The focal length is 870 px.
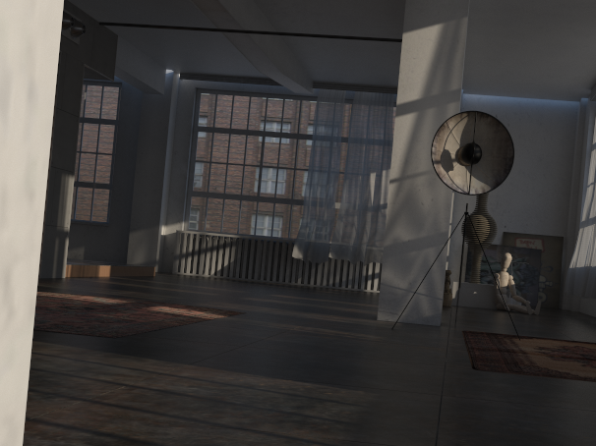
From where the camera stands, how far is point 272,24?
13221mm

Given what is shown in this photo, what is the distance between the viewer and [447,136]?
7.54m

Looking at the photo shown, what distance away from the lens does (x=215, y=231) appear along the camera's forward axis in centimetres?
1757

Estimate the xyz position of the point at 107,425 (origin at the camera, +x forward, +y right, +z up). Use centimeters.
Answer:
(240, -52, -55)

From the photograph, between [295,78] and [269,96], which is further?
[269,96]

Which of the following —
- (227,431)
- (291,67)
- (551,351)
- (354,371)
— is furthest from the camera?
(291,67)

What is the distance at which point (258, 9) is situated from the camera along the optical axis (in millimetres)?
12431

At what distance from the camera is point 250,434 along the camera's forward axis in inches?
95.4

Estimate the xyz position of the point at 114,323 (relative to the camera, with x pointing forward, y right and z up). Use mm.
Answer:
(5422, -1116, -619)

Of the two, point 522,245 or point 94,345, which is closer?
point 94,345

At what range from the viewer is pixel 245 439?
7.72ft

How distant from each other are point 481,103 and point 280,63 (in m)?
4.66

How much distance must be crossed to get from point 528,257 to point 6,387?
16601 mm

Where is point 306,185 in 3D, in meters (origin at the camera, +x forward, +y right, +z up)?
(17.11, 0.17, 0.74)

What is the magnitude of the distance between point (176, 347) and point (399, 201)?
13.2ft

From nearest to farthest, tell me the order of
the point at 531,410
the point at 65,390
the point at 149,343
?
1. the point at 65,390
2. the point at 531,410
3. the point at 149,343

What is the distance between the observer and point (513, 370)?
4570 mm

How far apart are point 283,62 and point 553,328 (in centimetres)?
706

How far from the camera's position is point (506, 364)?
15.9 feet

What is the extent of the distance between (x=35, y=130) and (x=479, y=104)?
16951mm

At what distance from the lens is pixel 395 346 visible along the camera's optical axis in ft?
18.1

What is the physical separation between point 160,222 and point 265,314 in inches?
407
